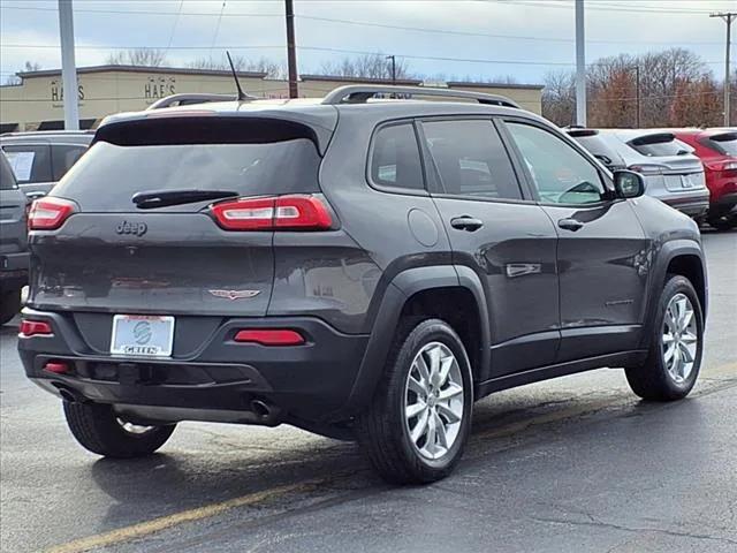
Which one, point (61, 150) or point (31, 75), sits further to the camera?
point (31, 75)

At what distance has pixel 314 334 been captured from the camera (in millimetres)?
5055

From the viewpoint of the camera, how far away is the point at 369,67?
261 ft

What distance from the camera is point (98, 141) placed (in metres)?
5.84

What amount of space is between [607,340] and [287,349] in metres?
2.44

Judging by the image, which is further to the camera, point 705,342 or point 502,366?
point 705,342

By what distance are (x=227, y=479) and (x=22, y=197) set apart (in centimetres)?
691

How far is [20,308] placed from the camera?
42.0ft

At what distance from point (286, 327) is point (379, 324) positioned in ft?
1.48

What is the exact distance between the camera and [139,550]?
4.86 metres

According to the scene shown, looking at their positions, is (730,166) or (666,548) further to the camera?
(730,166)

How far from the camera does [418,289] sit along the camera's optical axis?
5.42 m

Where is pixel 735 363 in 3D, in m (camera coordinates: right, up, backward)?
(2.58, -0.61, -8.52)

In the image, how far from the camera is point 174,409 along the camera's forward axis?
530 centimetres

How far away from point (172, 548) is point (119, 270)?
4.13 feet

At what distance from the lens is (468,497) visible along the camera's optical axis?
539 centimetres

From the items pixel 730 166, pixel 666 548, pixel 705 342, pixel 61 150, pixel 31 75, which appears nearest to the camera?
pixel 666 548

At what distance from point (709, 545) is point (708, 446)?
158cm

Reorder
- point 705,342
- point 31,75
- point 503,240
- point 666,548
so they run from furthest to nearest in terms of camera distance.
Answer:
point 31,75 > point 705,342 > point 503,240 > point 666,548

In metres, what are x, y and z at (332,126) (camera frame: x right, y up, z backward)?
(-0.16, 0.67, -5.44)

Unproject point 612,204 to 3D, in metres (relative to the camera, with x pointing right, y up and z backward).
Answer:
(1.41, 0.42, -7.00)

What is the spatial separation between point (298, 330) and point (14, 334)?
7.85 m

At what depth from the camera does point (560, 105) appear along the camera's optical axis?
72938mm
